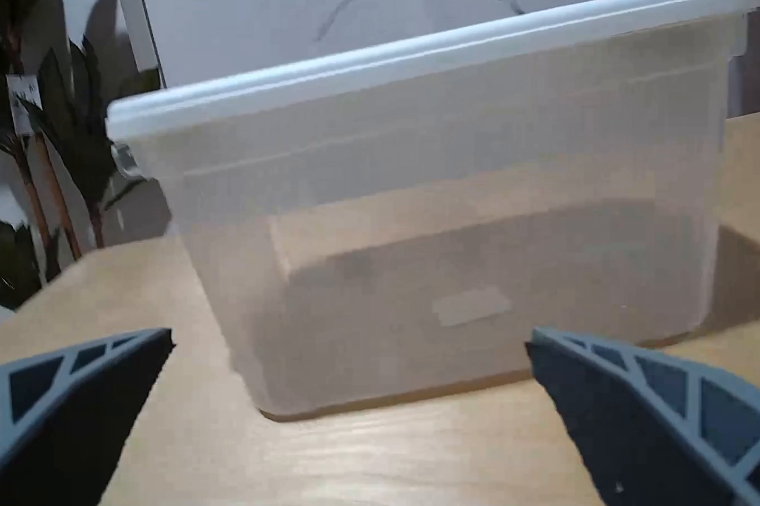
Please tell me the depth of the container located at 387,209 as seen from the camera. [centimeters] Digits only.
22.5
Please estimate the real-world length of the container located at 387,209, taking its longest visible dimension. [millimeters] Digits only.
235
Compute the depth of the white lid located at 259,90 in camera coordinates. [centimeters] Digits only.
19.7
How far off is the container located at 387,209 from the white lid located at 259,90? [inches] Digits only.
2.8
